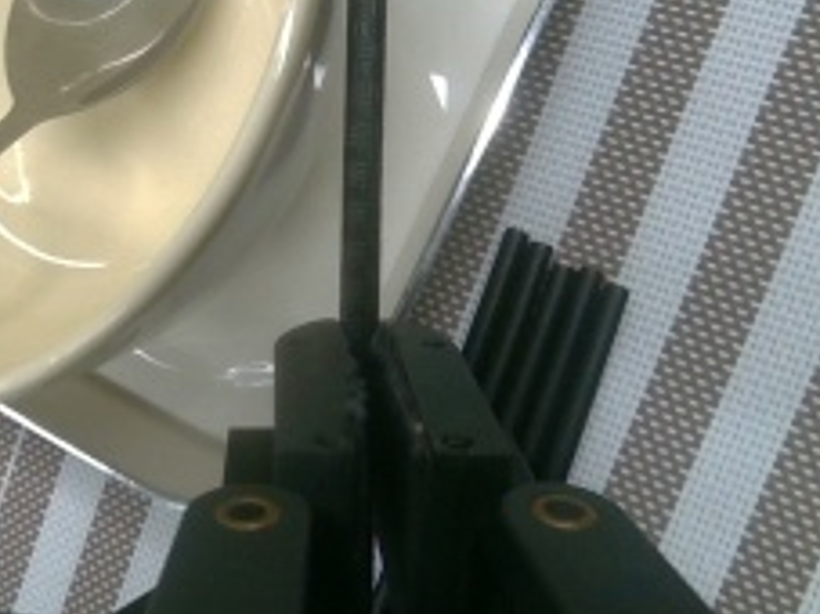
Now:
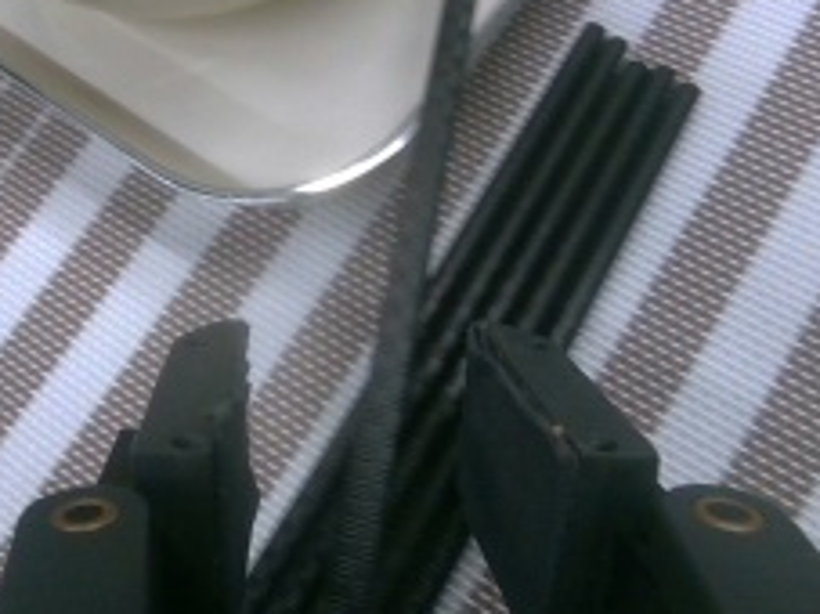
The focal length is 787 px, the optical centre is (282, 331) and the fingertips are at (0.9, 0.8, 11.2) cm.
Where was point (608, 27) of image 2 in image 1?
[527, 232]
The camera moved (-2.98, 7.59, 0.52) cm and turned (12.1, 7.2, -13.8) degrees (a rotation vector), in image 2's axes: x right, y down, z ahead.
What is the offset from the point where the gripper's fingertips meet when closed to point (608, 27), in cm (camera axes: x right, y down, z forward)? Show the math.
In image 1: (527, 232)
Lens distortion: small
Without the rotation = (527, 232) rotated by (-12.1, -7.2, 13.8) degrees = (419, 446)
Shift in y = 446 - 27 = 419 px
Pixels from centre = 446 - 331 = 115 px
Depth = (focal length * move down - pixels from centre * move ahead) / shift = (787 * 7.59 - 115 * 0.52) / 419 = (5973.33 - 59.8) / 419 = 5913.53 / 419 = 14.1 cm
Right of the camera = (x - centre x) * depth / focal length = (608 - 282) * 14.1 / 787 = 5.8 cm
Down from the camera = (y - centre y) * depth / focal length = (27 - 331) * 14.1 / 787 = -5.4 cm
From the fingertips = (right, down, depth) - fingertips = (5.8, -5.4, 14.1) - (0.9, 0.8, 11.2) = (4.9, -6.2, 2.9) cm
Between the fingers? no
